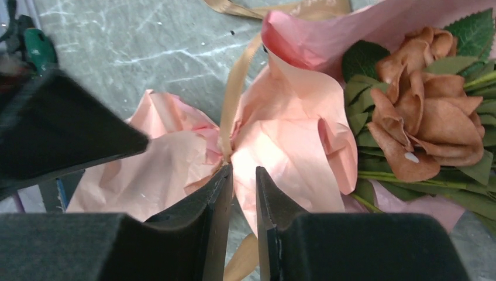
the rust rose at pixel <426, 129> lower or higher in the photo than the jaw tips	higher
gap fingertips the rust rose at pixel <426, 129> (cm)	11
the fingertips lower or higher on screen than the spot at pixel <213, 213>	higher
